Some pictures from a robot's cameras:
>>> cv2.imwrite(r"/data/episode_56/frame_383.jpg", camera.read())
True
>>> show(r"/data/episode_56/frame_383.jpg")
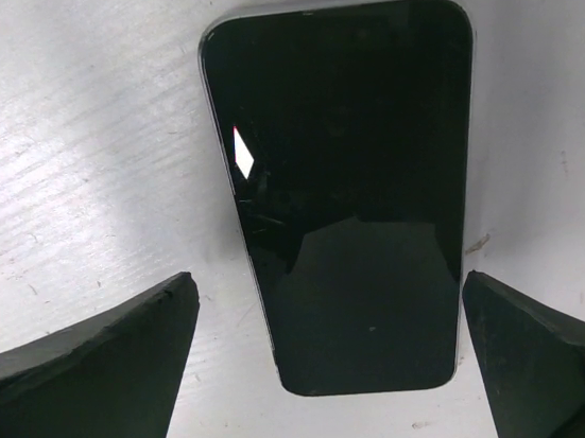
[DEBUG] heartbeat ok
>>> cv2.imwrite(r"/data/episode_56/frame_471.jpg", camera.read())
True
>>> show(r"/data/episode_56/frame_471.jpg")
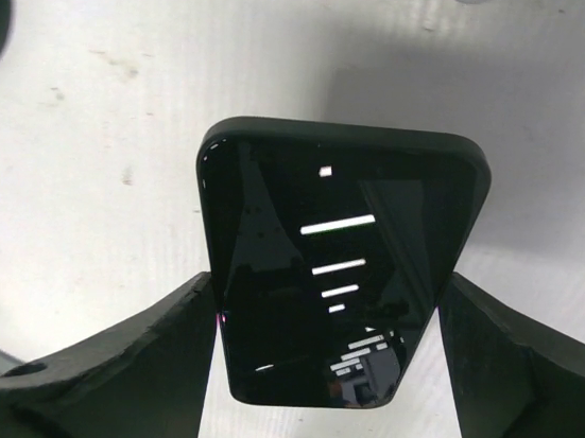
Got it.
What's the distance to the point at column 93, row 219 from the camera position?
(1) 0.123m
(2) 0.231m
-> (2)
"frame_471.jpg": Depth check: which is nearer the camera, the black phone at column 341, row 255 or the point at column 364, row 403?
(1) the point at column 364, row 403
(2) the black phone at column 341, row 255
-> (2)
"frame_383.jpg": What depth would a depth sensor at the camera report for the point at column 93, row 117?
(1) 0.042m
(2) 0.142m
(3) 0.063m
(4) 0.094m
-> (2)
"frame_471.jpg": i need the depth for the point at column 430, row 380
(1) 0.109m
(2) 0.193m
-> (2)
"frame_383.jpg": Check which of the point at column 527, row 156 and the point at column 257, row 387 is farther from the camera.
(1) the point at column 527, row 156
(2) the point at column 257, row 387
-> (2)
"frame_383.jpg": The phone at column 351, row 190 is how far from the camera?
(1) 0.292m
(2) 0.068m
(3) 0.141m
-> (3)
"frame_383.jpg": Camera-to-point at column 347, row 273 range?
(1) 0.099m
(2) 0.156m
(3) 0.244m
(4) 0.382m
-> (2)
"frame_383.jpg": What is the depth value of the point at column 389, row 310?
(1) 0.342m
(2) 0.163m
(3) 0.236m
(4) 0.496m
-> (2)
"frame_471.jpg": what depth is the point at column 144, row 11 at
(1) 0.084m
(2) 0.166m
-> (2)
